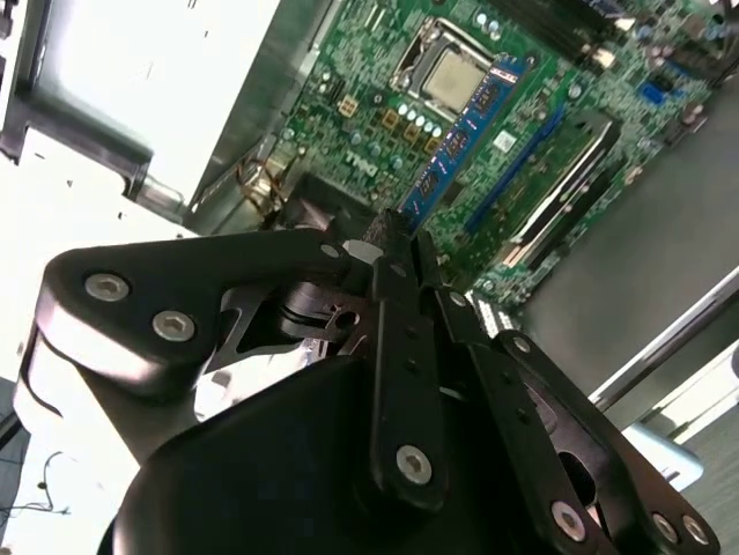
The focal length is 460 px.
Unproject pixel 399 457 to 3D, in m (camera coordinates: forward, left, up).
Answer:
(0.067, -0.004, -0.026)

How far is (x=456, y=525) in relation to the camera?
0.225ft

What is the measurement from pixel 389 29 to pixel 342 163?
0.318ft

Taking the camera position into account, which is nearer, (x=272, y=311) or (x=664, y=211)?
(x=272, y=311)

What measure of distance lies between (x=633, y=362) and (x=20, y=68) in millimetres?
315

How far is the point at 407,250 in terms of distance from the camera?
143mm

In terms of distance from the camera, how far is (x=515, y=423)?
8.4 centimetres

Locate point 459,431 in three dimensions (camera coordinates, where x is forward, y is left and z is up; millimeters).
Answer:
(87, -17, -29)

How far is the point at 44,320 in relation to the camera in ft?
0.233

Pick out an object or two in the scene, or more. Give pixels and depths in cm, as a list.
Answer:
- motherboard (345,115): 32.9 cm

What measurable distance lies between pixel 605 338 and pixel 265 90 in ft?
0.836

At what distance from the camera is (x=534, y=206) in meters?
0.286

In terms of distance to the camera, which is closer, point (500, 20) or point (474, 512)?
point (474, 512)

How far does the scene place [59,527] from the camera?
5.798 ft

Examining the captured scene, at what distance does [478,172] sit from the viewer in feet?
1.139

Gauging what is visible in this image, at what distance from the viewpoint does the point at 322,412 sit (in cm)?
7.6

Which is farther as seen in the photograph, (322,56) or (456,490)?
(322,56)

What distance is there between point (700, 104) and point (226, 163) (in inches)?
12.30
